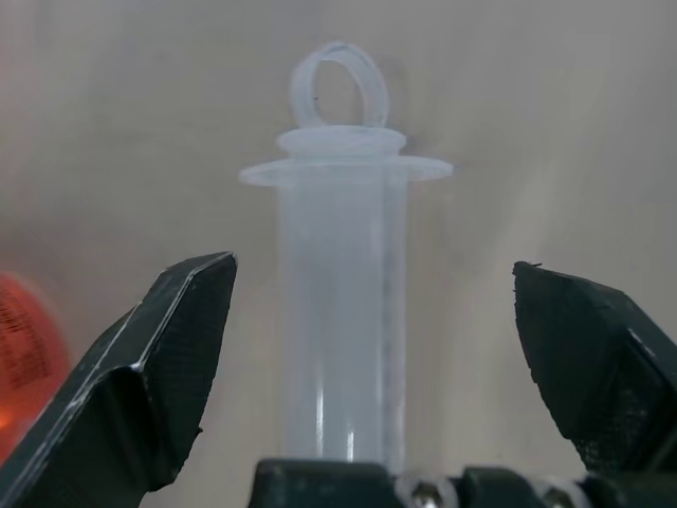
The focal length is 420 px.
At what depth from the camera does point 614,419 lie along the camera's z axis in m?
0.07

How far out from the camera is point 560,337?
8.1 cm

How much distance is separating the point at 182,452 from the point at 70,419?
0.02m

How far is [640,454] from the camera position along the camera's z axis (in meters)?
0.06

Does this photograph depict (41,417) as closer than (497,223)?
Yes

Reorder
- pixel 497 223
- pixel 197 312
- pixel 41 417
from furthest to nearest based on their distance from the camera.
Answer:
1. pixel 497 223
2. pixel 197 312
3. pixel 41 417

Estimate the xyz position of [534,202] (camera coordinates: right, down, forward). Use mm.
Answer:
(58, -15, 120)

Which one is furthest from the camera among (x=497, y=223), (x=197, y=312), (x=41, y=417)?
(x=497, y=223)

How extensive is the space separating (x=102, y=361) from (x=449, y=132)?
10.4cm

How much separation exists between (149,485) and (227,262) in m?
0.04

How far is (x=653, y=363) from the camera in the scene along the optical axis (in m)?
0.06

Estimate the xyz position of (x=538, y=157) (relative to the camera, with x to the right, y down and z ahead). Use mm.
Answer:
(60, -28, 121)

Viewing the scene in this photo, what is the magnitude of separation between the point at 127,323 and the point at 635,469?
0.268 feet

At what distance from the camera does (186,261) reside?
0.09 m

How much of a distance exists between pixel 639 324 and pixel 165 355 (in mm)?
76

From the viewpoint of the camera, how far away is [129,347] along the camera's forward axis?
0.06m

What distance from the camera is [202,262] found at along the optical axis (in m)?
0.09

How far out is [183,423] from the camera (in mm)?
69

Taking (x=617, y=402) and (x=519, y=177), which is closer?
(x=617, y=402)

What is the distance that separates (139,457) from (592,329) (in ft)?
0.25

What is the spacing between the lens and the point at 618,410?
65 mm

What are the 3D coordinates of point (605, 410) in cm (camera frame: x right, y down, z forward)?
(4.5, 2.6, 6.8)

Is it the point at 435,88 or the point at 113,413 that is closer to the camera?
the point at 113,413
